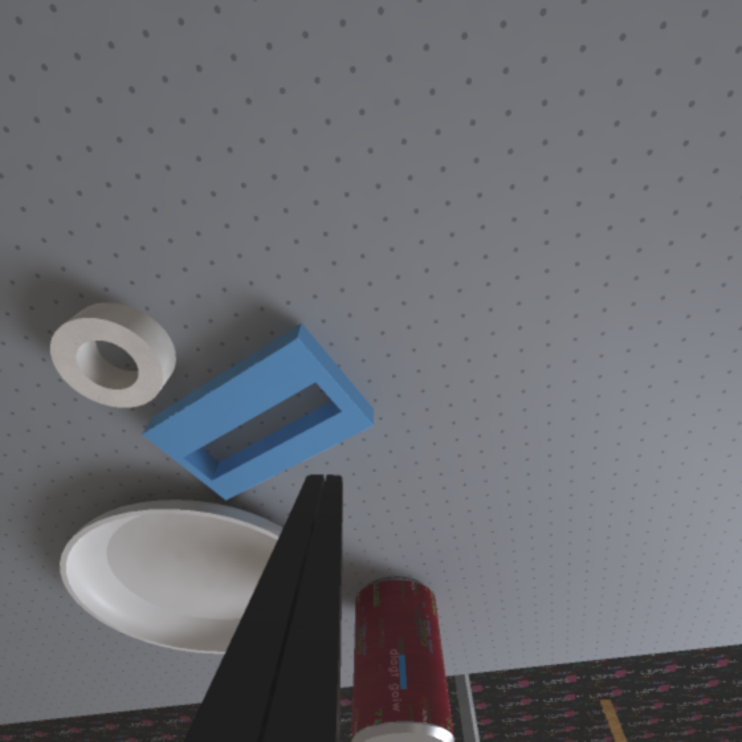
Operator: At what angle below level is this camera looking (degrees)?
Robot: 57
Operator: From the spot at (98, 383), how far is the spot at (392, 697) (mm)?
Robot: 287
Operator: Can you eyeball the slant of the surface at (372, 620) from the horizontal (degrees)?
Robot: 90
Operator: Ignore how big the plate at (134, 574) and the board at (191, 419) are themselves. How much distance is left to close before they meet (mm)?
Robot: 10
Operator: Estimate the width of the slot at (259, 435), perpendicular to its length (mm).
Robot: 26
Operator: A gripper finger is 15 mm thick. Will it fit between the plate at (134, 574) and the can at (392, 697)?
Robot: Yes
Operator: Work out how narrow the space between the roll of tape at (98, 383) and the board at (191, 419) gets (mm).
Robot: 15
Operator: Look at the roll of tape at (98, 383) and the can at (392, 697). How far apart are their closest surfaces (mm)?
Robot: 250
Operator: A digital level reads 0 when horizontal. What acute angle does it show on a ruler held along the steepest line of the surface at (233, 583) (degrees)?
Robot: 0
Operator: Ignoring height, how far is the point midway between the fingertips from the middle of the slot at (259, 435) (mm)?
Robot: 98
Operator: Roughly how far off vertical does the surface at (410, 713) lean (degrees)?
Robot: 0
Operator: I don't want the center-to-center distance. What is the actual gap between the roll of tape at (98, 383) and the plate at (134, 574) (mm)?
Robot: 86
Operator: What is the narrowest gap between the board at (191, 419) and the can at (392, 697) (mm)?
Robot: 161
